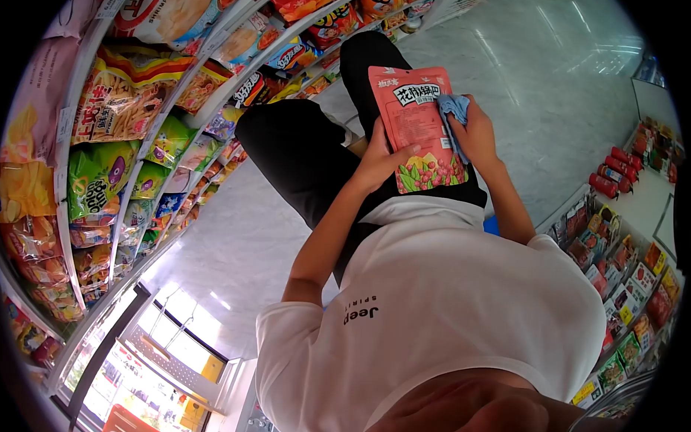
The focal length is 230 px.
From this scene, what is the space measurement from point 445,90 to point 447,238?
0.975ft

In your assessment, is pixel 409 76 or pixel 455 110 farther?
pixel 409 76

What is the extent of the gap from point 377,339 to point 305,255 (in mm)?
243

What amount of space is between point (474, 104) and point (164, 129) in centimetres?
67.3

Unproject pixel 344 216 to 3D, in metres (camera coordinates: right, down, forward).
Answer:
(-0.001, 0.001, 0.411)

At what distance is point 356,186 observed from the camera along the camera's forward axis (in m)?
0.40

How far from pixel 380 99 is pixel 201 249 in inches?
69.15

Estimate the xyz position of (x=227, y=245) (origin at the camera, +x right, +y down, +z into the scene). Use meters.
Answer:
(-0.845, 0.208, 1.469)

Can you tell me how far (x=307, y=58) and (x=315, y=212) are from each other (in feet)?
1.38

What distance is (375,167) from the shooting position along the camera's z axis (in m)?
0.39

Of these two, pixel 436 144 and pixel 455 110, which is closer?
pixel 455 110

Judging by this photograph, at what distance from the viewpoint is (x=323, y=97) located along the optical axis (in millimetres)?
1039

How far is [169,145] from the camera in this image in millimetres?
434

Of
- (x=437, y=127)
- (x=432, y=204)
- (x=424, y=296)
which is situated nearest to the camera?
(x=424, y=296)

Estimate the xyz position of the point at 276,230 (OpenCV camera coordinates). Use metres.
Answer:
(-0.432, 0.093, 1.390)

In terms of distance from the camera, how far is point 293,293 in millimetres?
411

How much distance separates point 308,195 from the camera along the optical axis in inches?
19.27

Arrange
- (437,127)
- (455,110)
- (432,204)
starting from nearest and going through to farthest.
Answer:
(455,110) < (437,127) < (432,204)

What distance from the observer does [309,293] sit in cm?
41.4

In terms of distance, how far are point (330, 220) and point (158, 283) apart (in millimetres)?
2497

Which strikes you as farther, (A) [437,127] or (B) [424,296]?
(A) [437,127]

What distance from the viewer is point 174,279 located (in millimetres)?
1815

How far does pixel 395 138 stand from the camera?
0.39 m
